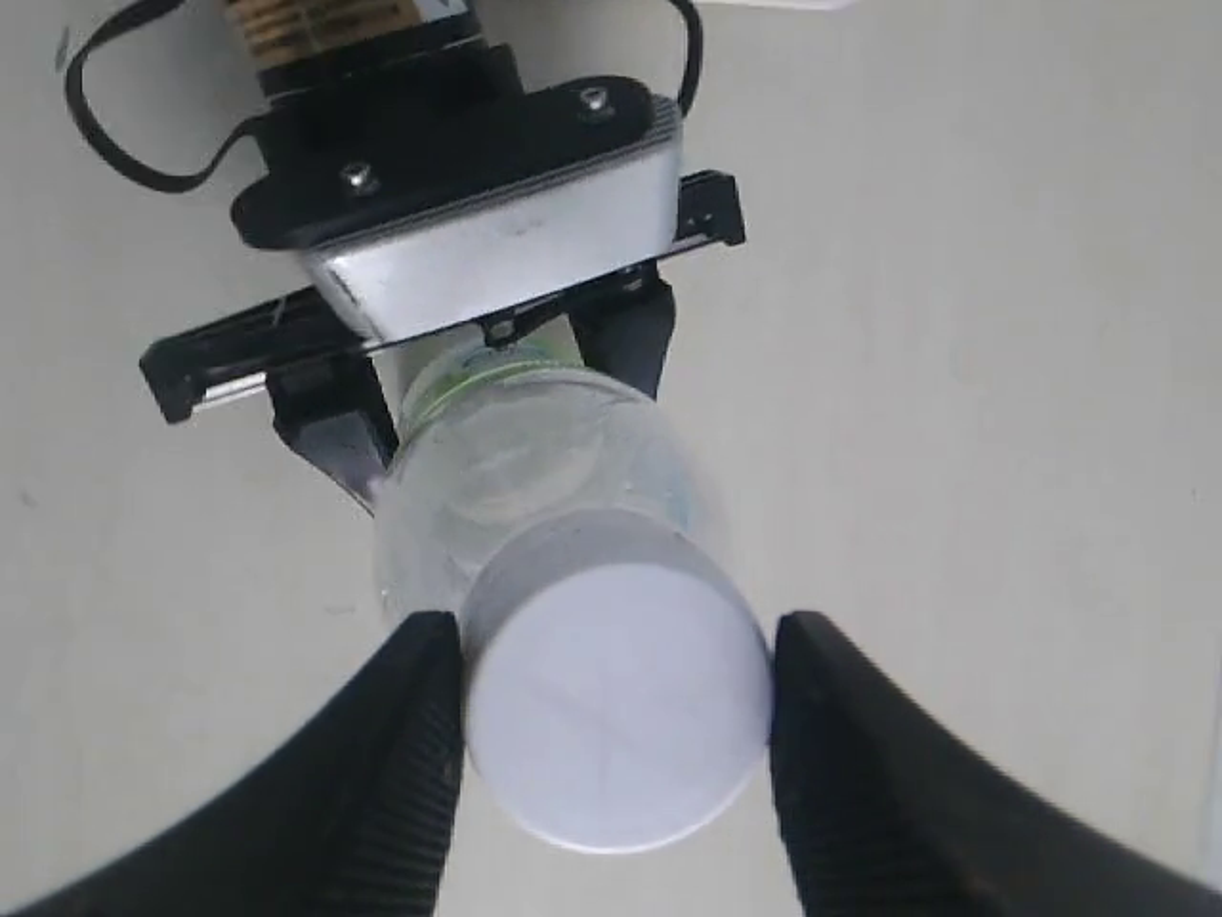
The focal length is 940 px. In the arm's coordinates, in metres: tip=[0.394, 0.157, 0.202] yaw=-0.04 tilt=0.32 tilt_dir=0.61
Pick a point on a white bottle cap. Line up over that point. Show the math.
White bottle cap: pixel (611, 690)
Going straight down, the gripper lands at: (442, 412)
Error right in the picture ≈ -0.007 m, after correcting for the viewing angle (in raw pixels, the point is right of the landing spot)
Error up in the picture ≈ 0.009 m, after correcting for the viewing angle (in raw pixels, the point is below the landing spot)
Picture right, in the arm's axes = (cos(yaw), sin(yaw)) = (cos(-0.04), sin(-0.04)) = (0.999, -0.040)
Picture up, in the arm's axes = (-sin(yaw), cos(yaw)) = (0.040, 0.999)
Move = error right × picture right + error up × picture up = -0.007 × (0.999, -0.040) + 0.009 × (0.040, 0.999) = (-0.007, 0.009) m
Target = tip + move = (0.394, 0.157) + (-0.007, 0.009) = (0.387, 0.166) m
Length of the move = √((-0.007)² + 0.009²) = 0.011 m
Lined up already (within 0.02 m)? 0.011 < 0.02, so yes
